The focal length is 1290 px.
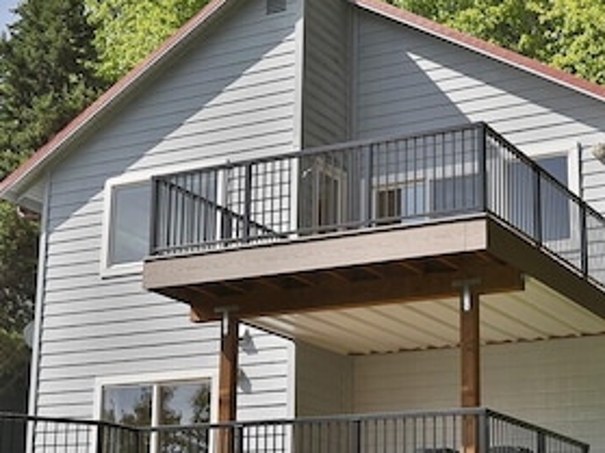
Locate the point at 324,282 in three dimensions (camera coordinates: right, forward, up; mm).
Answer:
(244, 14397, -628)

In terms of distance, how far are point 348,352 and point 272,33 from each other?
4.45 m

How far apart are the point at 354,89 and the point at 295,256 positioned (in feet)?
15.9

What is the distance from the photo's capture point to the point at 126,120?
61.8ft

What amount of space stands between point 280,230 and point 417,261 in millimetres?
3470

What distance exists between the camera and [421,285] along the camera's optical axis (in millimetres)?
13858

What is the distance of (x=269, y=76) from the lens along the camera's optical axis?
1759cm

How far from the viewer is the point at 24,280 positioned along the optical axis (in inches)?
1056

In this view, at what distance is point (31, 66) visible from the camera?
2969 cm

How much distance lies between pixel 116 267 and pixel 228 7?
3909mm

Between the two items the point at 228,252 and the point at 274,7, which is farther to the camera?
the point at 274,7

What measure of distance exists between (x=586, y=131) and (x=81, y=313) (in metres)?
7.38

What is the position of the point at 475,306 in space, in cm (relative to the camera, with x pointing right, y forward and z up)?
(184, 1358, -85)

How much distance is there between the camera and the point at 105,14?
33211 mm

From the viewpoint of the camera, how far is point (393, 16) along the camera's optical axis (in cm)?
1780

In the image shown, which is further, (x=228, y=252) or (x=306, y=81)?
(x=306, y=81)

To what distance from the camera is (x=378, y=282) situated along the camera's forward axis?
1413 centimetres

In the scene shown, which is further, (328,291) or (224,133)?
(224,133)

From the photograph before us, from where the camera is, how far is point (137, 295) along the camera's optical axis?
17.8 metres

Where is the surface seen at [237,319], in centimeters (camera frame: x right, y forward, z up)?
(-74, 1500, -108)

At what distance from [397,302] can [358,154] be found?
3.54 metres
